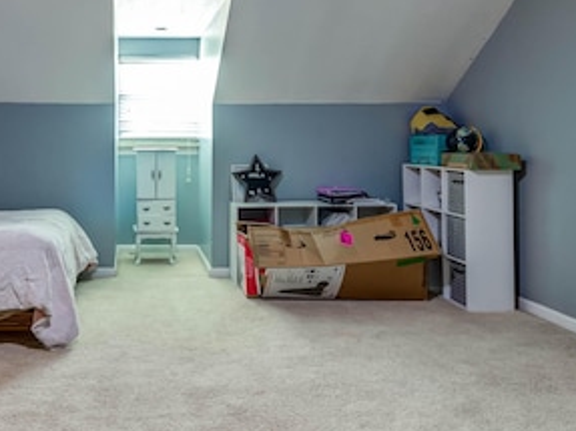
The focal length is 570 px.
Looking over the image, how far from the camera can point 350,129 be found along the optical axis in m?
5.09

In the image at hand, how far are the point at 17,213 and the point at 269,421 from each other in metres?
2.57

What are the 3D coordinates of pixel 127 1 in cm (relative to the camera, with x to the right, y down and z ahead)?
(-126, -170, 423)

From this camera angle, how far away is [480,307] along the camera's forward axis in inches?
168

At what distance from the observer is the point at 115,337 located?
3.20m

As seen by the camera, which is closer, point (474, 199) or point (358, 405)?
point (358, 405)

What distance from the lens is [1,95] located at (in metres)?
4.19

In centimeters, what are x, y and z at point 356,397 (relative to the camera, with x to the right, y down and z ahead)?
(25, 77, 270)

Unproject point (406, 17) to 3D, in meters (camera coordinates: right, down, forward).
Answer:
(0.82, -1.47, 4.38)

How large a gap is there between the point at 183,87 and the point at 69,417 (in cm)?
365

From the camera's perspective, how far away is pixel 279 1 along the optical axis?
402 cm

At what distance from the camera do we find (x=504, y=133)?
176 inches

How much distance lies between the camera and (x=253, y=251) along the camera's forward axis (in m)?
4.06

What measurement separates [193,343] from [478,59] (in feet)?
10.3

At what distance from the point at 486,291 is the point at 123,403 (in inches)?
106

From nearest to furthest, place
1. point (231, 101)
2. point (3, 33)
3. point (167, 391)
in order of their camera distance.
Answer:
point (167, 391) → point (3, 33) → point (231, 101)

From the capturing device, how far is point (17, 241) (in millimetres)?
2932

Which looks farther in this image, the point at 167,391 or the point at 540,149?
the point at 540,149

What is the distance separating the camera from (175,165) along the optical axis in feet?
16.7

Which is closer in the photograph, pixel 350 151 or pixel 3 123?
pixel 3 123

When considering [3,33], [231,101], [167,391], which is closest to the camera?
[167,391]

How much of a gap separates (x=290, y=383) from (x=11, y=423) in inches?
48.7

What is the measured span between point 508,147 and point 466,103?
2.22 feet
